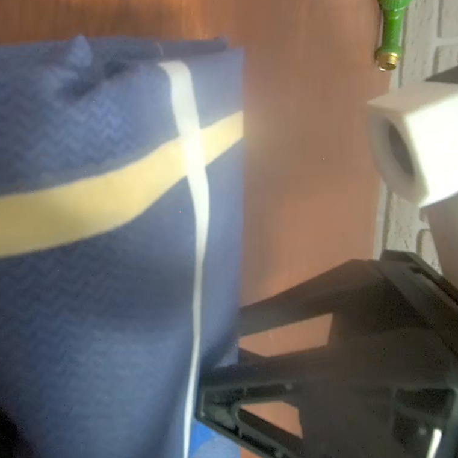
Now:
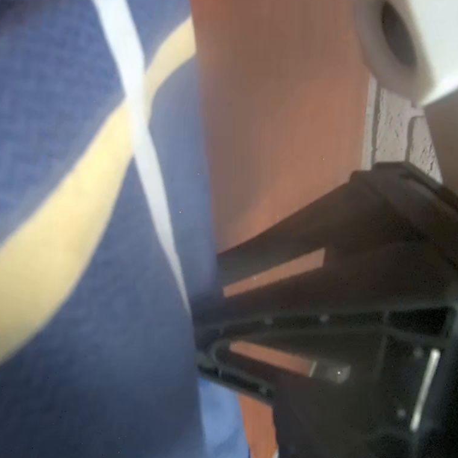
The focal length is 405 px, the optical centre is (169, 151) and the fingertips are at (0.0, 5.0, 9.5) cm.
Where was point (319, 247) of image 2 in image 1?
[327, 312]
